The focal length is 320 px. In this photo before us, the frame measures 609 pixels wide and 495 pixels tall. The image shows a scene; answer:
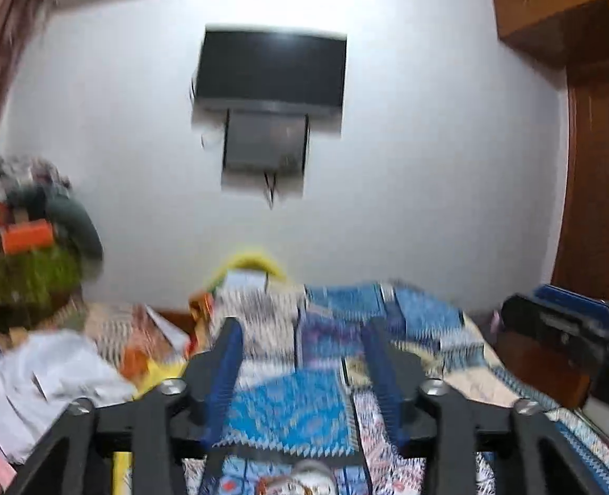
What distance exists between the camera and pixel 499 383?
52.1 cm

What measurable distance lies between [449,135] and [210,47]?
1379 millimetres

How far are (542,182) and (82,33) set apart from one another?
3.138 m

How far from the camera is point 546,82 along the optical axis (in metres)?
1.629

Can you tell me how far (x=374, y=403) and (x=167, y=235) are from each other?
4.624 feet

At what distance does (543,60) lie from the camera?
154.0cm

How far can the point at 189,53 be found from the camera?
1392 millimetres

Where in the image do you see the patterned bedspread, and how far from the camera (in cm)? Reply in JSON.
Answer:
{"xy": [293, 409], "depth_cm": 47.8}

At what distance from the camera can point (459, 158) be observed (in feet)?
5.470

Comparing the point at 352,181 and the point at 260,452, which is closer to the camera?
the point at 260,452

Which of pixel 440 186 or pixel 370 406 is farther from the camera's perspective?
pixel 440 186

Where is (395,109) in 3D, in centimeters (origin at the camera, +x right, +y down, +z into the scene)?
(48.9, -74.0, 157.4)

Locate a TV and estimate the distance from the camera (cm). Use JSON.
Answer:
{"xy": [272, 69], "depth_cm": 140.1}

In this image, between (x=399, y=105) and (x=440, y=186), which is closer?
(x=399, y=105)

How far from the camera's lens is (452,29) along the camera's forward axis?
4.905ft

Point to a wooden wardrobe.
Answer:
(596, 169)

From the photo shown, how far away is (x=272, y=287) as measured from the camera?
943 millimetres

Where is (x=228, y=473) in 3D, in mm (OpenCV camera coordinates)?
(-97, 288, 330)

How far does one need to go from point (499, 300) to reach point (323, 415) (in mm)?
1968

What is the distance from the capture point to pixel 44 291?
3.680 feet
